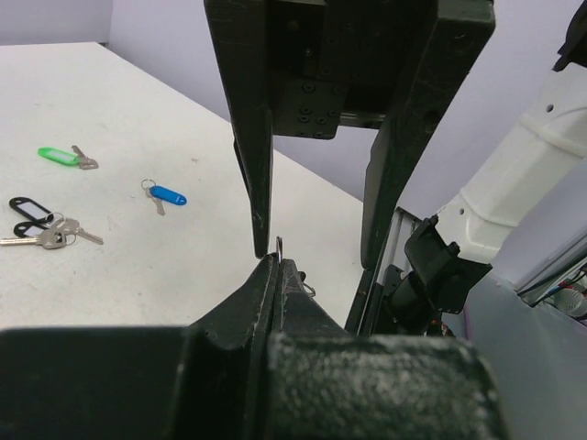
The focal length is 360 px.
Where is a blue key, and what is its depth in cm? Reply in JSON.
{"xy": [161, 192], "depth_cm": 48.1}
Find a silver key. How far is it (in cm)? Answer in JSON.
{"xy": [49, 238], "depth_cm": 36.0}
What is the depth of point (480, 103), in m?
0.602
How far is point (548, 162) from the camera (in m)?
0.318
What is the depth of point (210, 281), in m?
0.409
